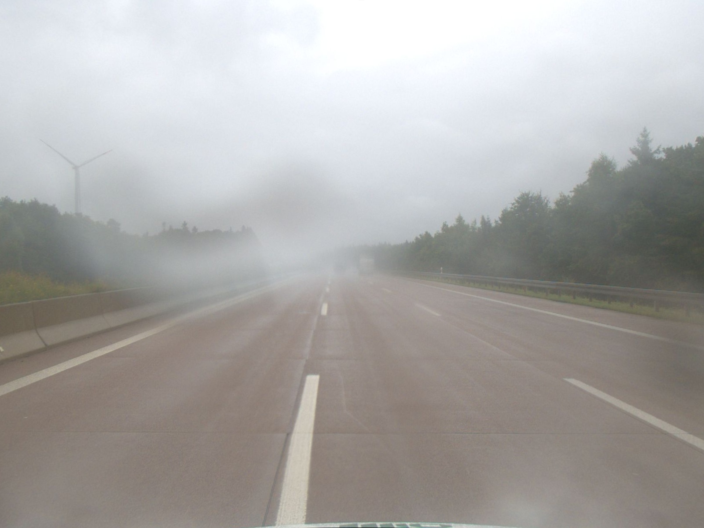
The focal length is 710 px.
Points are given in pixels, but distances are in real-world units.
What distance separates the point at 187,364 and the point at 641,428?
6.46 m

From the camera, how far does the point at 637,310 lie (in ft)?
76.4

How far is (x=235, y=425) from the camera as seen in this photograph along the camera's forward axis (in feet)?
22.0

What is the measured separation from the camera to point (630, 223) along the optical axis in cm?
5642

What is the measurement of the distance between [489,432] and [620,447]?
116 centimetres

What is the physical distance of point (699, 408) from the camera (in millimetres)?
7730

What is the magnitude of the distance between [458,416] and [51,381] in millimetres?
5184

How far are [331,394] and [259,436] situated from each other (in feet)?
6.93

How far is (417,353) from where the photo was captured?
12062 millimetres

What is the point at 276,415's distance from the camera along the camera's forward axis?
7.12 metres

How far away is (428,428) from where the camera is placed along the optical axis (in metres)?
6.61

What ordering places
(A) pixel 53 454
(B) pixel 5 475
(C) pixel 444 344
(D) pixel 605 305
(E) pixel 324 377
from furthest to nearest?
(D) pixel 605 305
(C) pixel 444 344
(E) pixel 324 377
(A) pixel 53 454
(B) pixel 5 475

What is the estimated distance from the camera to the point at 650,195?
59.1 m

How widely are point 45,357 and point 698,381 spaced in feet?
31.2

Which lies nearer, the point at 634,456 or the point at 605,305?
the point at 634,456

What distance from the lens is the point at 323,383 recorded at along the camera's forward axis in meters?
8.99

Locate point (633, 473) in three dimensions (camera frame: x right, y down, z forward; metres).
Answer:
(2.11, 1.49, 5.31)

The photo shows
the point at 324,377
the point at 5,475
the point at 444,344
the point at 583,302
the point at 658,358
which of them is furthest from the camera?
the point at 583,302

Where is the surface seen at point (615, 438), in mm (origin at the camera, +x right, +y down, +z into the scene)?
(2313, 1466, 6230)

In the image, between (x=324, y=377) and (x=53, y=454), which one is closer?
(x=53, y=454)

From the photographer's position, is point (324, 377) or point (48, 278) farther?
point (48, 278)

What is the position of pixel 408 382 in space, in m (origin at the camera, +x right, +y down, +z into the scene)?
(0.74, 1.46, 9.20)

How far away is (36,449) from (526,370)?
21.8ft
